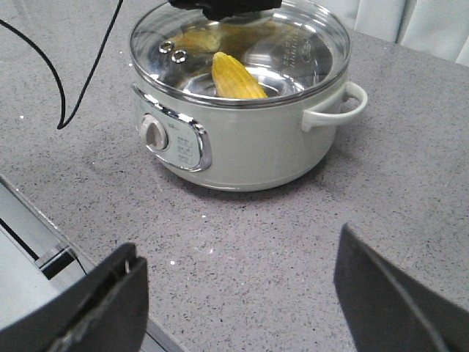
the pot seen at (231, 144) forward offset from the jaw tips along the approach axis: 23.4 cm
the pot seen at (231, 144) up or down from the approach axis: down
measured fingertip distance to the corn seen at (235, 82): 33.5 cm
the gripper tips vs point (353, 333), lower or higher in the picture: higher
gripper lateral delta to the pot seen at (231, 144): 0.5 cm to the left
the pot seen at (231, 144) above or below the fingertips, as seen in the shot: above
